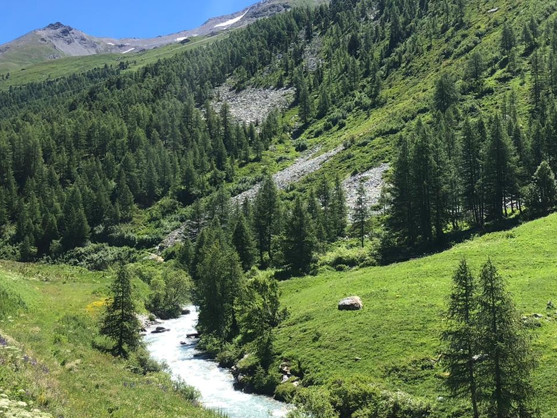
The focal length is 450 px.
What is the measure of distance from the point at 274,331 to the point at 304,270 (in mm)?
27341

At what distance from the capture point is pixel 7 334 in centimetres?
3376

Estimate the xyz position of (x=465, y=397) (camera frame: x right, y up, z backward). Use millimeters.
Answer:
(13859, -13904, -32371)

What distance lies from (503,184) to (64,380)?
2858 inches

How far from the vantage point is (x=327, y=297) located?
59.2 metres

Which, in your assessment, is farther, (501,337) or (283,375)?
(283,375)

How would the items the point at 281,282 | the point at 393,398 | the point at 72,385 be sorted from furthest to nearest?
the point at 281,282 → the point at 393,398 → the point at 72,385

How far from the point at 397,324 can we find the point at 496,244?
25.2 meters

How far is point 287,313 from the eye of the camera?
57.0 metres

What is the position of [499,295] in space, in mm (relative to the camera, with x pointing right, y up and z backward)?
(13872, -5440, -27344)

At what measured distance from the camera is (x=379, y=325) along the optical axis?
4592 cm

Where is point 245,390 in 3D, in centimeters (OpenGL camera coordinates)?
(-305, -1757, -4380)

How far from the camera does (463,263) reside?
30219 millimetres

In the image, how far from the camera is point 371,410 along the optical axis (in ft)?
111

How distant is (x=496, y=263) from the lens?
53200 millimetres

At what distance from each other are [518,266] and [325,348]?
25.3 m

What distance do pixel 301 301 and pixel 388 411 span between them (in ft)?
94.4

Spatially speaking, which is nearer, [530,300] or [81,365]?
[81,365]

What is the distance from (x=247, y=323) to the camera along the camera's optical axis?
54826 mm

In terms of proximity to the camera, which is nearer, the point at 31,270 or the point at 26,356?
the point at 26,356

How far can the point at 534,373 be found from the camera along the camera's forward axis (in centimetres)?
3240

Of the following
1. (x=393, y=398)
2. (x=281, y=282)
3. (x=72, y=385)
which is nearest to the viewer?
(x=72, y=385)

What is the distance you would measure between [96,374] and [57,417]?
52.7ft
